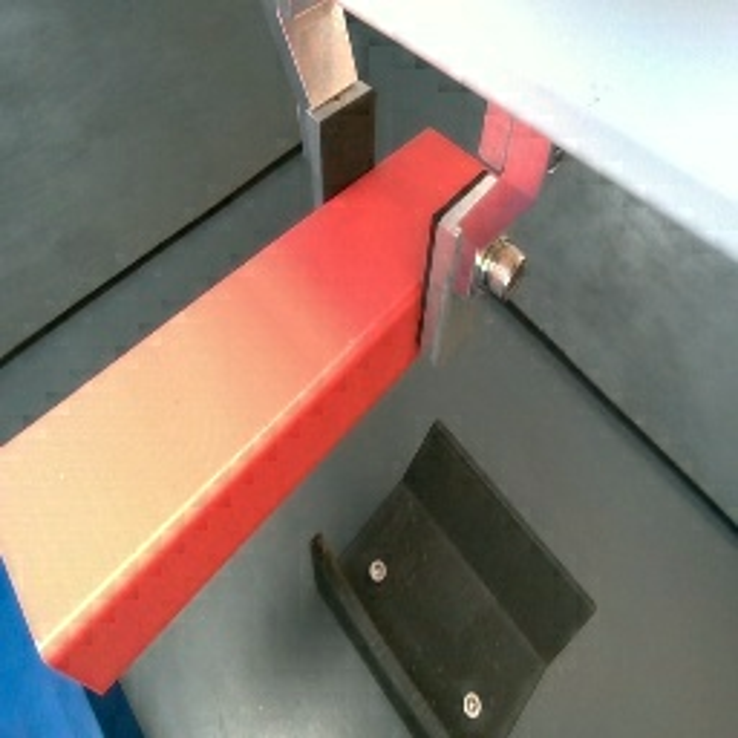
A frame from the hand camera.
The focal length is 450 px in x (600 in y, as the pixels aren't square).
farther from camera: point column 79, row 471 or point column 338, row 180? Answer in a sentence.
The farther one is point column 338, row 180.
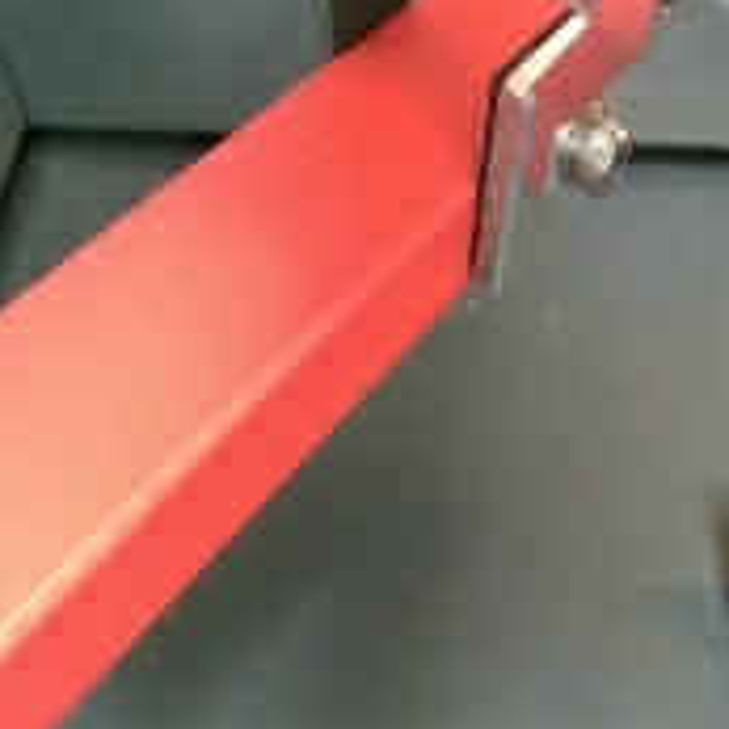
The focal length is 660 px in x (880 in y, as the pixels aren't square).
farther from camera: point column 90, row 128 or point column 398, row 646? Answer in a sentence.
The farther one is point column 90, row 128.
